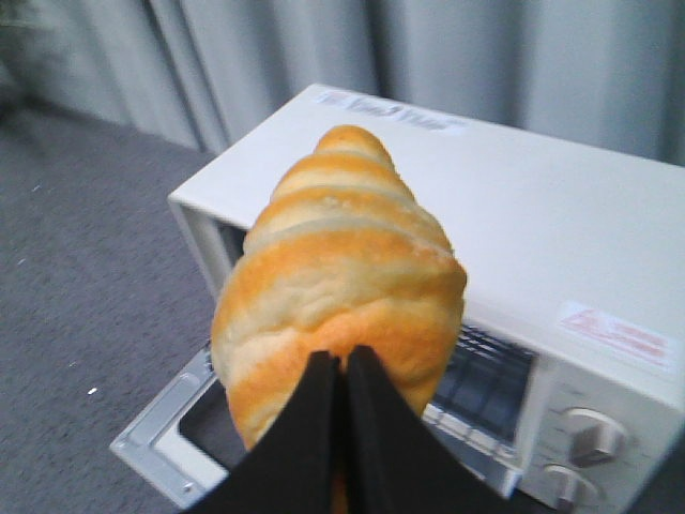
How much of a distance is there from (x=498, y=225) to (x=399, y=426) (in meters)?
0.29

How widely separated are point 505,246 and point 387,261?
0.808 ft

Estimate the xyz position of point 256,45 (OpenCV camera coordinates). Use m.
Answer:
(-0.109, -0.242, 0.636)

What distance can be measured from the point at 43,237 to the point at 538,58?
0.65 m

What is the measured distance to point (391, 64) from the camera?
1.873ft

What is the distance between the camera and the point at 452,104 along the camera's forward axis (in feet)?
1.76

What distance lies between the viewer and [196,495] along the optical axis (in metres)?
0.41

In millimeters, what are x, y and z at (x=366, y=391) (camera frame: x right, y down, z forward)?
(3, 25, 92)

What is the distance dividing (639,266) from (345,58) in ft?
1.21

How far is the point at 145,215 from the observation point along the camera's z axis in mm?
723

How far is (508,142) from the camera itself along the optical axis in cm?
42.3

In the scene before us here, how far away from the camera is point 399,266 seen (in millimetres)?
112

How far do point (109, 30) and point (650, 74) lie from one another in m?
0.71

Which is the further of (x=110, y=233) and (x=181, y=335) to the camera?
(x=110, y=233)

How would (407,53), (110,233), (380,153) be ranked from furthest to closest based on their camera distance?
1. (110,233)
2. (407,53)
3. (380,153)

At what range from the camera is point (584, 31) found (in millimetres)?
423

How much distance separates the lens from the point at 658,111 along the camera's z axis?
0.46 metres

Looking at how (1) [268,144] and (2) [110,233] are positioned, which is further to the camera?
(2) [110,233]

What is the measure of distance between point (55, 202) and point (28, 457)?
1.322 feet

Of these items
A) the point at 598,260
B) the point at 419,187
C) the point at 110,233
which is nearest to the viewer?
the point at 598,260

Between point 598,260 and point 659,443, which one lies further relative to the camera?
point 598,260

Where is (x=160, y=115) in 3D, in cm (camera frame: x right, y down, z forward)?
(-29.4, -20.5, 82.8)

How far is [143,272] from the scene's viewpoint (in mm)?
643
